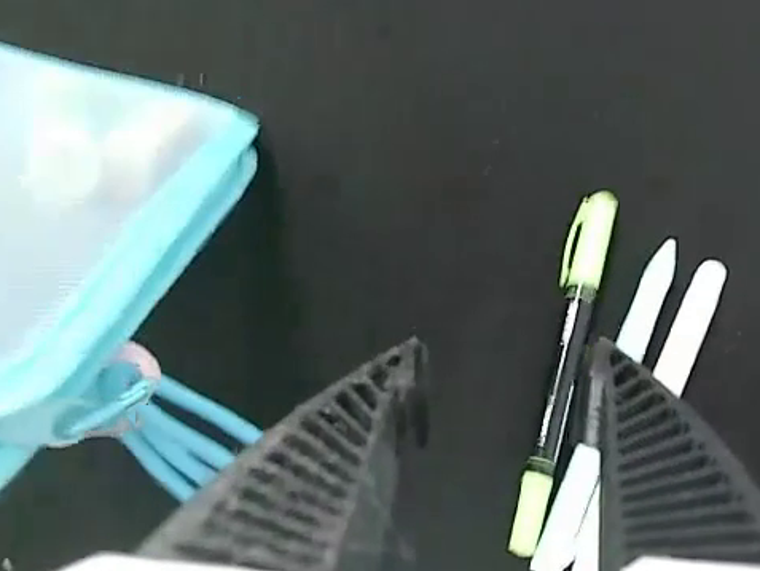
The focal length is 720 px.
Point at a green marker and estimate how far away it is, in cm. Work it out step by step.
Pixel: (585, 251)
Edge pixels: (515, 553), (599, 192)
Span in pixels = √((599 - 515)² + (553 - 192)²) = 371 px
Physical span ≈ 13.9 cm
Depth = focal length · physical span / span in pixels = 720 · 13.9 / 371 = 27.0 cm
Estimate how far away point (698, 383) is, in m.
0.271
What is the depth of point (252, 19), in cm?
31.6
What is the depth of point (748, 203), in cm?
30.1
